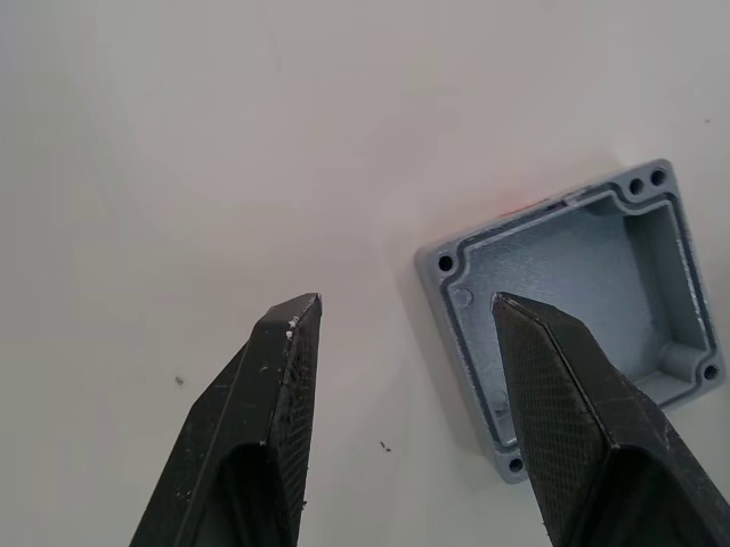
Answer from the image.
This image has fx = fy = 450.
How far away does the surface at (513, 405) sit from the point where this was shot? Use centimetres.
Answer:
8.8
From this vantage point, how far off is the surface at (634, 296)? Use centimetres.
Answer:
13.8
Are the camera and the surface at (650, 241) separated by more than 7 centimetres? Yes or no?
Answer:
Yes.
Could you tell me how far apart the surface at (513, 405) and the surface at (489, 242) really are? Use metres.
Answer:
0.047
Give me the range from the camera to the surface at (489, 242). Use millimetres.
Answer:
120
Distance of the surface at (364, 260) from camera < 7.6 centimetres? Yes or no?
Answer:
No.
